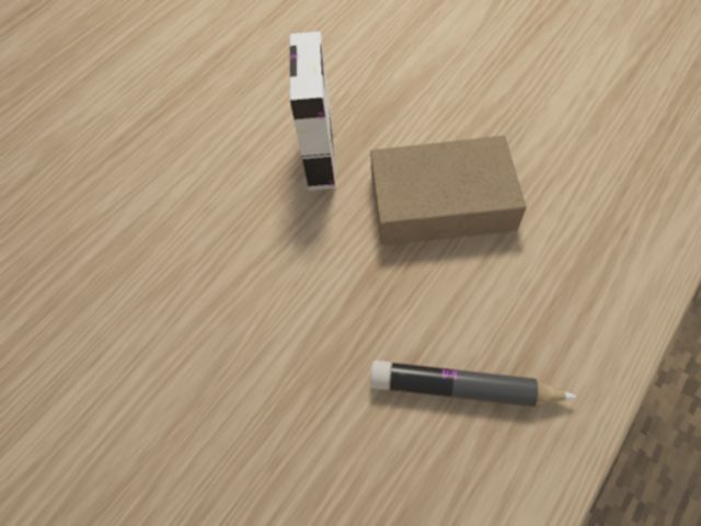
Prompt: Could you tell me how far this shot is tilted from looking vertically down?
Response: About 29°.

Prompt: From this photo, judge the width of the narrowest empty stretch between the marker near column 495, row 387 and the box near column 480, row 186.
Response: About 88 millimeters.

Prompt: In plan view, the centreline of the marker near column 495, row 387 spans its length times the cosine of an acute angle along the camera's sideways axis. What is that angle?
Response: About 8°.

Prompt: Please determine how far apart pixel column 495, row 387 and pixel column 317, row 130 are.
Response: About 196 millimeters.

